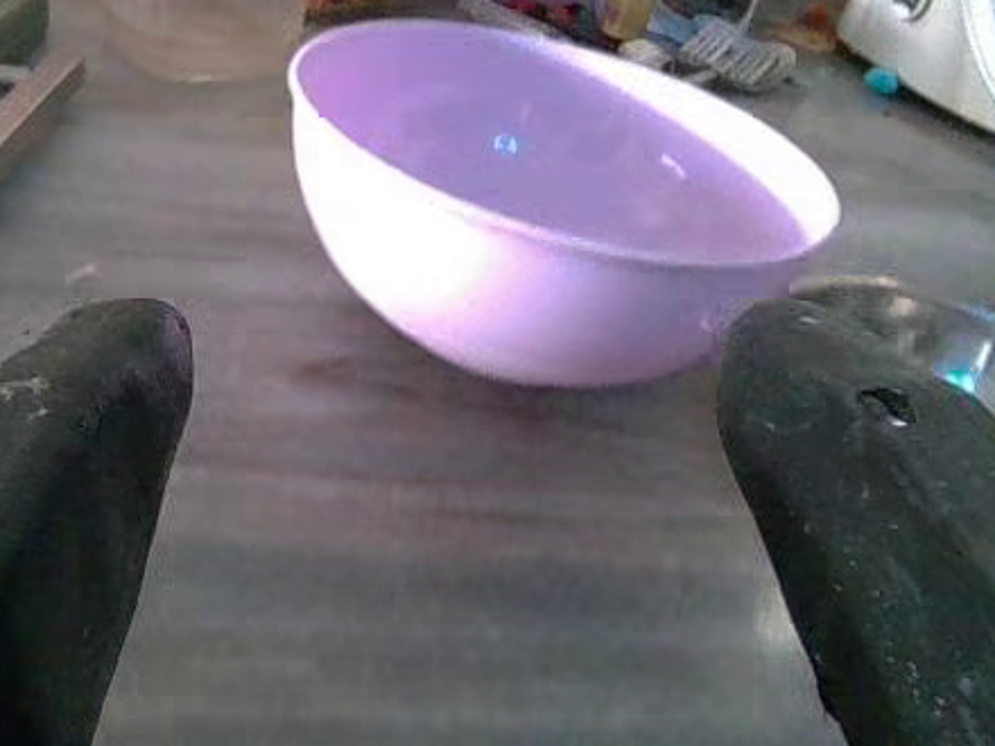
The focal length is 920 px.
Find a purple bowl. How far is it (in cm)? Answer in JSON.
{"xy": [548, 195], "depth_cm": 28.0}
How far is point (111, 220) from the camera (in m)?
0.266
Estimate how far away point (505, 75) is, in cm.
28.7
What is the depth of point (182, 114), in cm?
33.8
